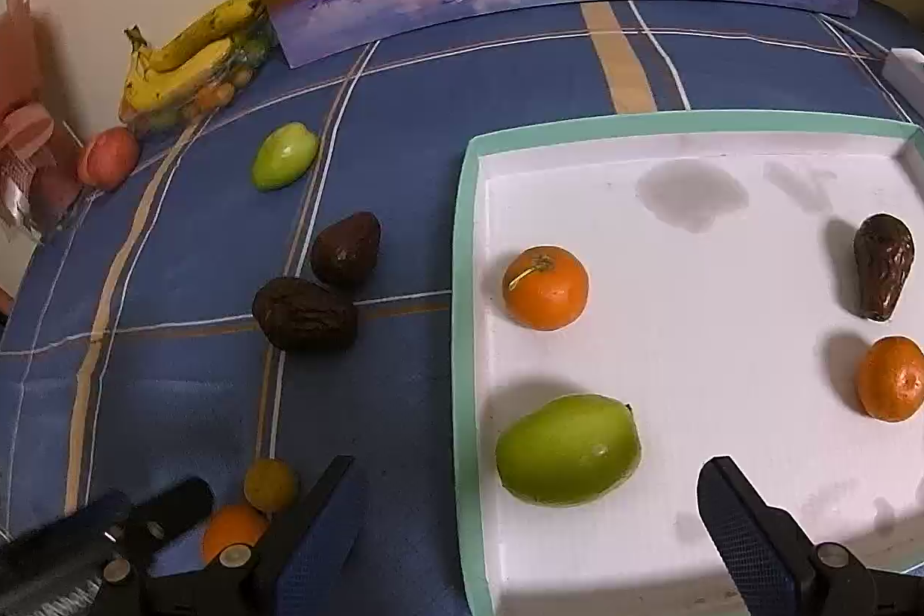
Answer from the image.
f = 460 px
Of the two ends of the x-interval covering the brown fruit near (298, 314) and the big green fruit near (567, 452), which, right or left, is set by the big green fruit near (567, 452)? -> Right.
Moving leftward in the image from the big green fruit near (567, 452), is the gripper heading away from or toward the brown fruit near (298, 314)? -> Toward.
